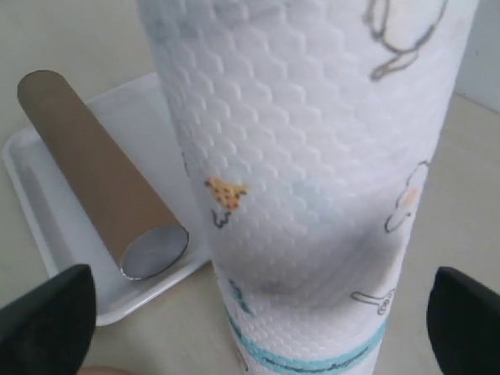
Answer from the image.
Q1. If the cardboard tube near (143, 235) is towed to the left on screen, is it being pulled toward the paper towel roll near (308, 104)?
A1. No

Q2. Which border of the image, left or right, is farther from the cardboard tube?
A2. Right

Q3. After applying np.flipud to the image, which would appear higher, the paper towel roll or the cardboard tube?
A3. The cardboard tube

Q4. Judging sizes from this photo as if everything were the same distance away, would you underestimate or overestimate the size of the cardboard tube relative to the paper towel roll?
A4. Underestimate

